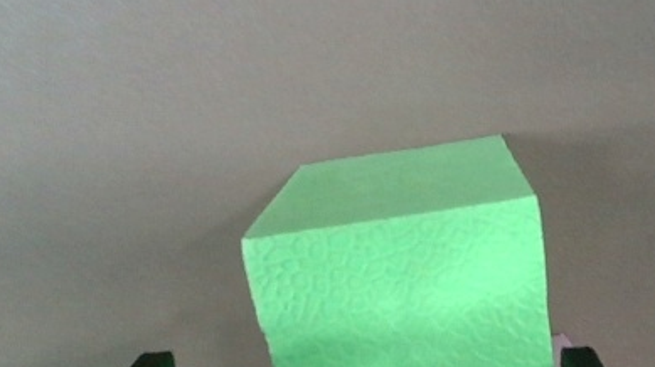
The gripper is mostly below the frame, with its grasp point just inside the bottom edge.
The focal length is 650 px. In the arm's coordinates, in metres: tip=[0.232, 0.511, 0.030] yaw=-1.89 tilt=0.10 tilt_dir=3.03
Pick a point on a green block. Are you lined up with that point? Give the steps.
Green block: at (406, 313)
Going straight down, the gripper lands at: (372, 357)
Offset right in the picture ≈ 0.009 m
Offset up in the picture ≈ 0.028 m
Picture right, in the arm's axes = (cos(yaw), sin(yaw)) = (cos(-1.89), sin(-1.89)) = (-0.314, -0.949)
Picture up, in the arm's axes = (-sin(yaw), cos(yaw)) = (0.949, -0.314)
Move = offset right · picture right + offset up · picture up = 0.009 · (-0.314, -0.949) + 0.028 · (0.949, -0.314) = (0.024, -0.017) m
New position = tip + move = (0.232, 0.511) + (0.024, -0.017) = (0.256, 0.494) m
Distance to move = √(0.024² + (-0.017)²) = 0.029 m
Lined up (within 0.02 m)? 0.029 ≥ 0.02, so no
